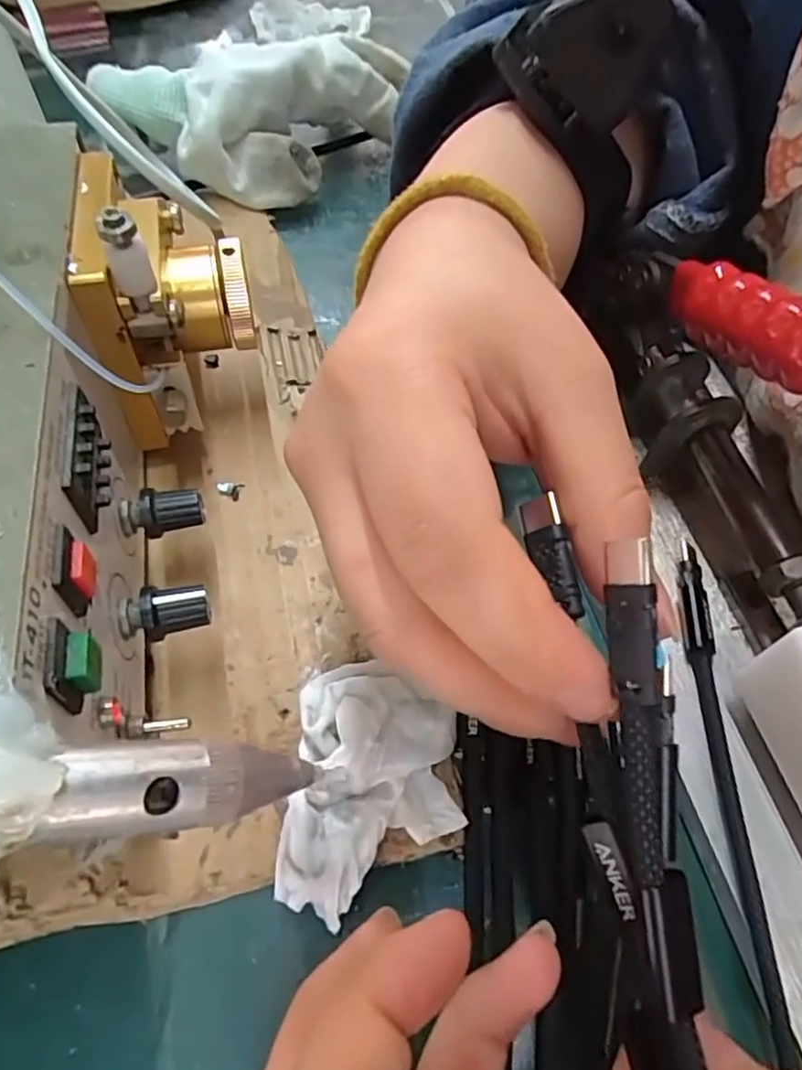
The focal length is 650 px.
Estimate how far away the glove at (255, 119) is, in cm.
29.7
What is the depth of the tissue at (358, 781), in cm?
16.8
